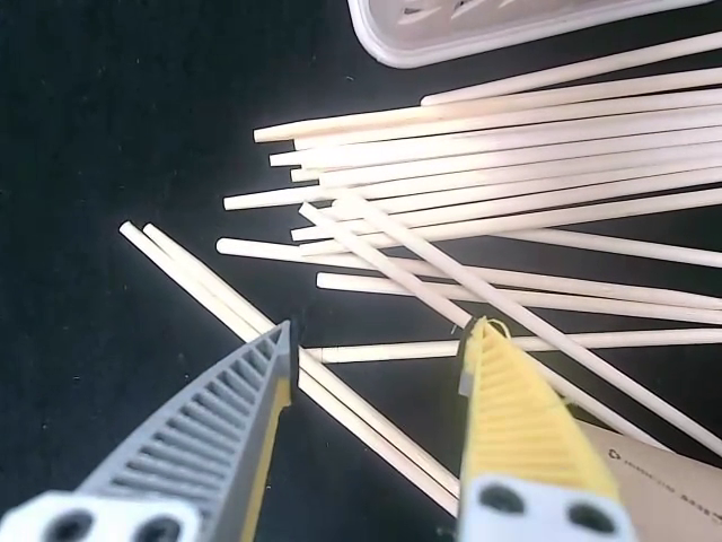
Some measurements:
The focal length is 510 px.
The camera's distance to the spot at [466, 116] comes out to 19 centimeters.
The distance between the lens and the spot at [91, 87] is 19 centimeters.
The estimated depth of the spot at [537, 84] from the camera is 19 centimeters.
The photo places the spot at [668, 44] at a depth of 19 centimeters.
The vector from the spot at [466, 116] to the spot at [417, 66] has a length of 3 centimeters.
